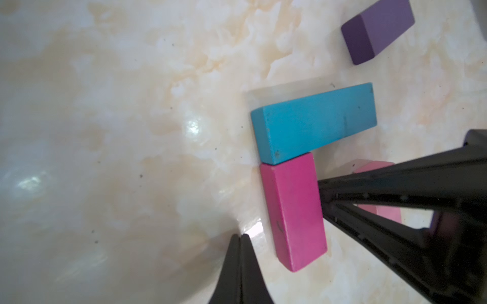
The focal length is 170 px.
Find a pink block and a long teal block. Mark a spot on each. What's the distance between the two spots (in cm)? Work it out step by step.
Pink block: at (290, 181), depth ~ 9.3 cm
Long teal block: at (303, 124), depth ~ 9.6 cm
Difference in the image plane ~ 3.1 cm
Depth difference = 9.6 - 9.3 = 0.3 cm
Distance = sqrt(difference in the image plane**2 + depth difference**2) = sqrt(3.1**2 + 0.3**2) = 3.1 cm
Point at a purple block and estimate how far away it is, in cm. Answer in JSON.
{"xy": [371, 31], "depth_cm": 11.6}
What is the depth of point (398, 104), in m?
0.15
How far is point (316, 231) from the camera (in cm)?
10.2
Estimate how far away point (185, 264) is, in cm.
8.8
